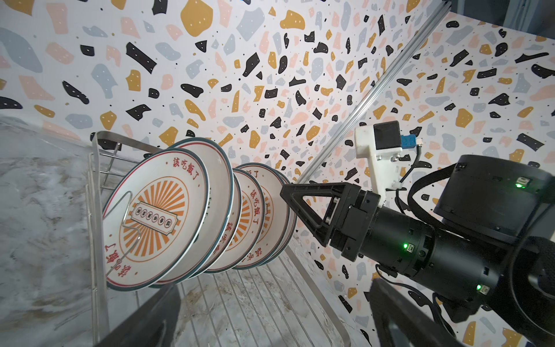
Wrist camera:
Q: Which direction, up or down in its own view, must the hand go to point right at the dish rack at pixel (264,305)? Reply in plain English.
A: In the gripper's camera frame, the direction toward the dish rack is down.
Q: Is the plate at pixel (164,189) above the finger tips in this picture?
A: Yes.
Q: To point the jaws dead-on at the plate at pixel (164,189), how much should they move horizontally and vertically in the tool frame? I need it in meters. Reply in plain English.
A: Aligning the claw with the plate at pixel (164,189) in the gripper's own frame takes 0.153 meters to the left and 0.045 meters down.
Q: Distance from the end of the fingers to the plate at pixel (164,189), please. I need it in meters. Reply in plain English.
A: Right now, the plate at pixel (164,189) is 0.245 meters from the gripper tips.
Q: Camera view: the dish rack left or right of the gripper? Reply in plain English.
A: In this image, the dish rack sits on the gripper's left.
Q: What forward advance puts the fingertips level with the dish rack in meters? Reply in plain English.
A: To be level with the dish rack, the gripper must still advance 0.192 meters.
